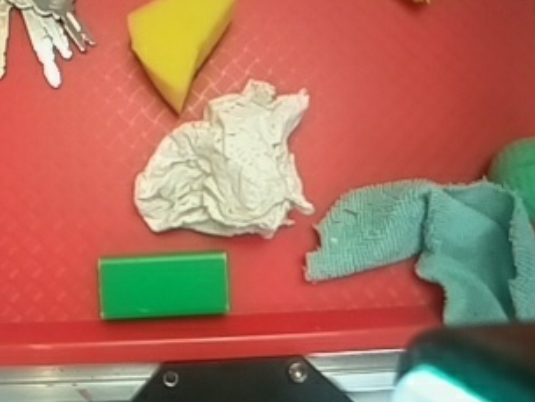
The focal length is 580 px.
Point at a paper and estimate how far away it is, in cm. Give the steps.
Position in the image: (227, 160)
Edge pixels: (149, 159), (295, 159)
Apparent span = 295 - 149 = 146 px
Physical span ≈ 6.8 cm
Depth = focal length * physical span / apparent span = 580 * 6.8 / 146 = 27.0 cm
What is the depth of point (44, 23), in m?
0.292
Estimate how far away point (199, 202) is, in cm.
26.9
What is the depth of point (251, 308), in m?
0.287
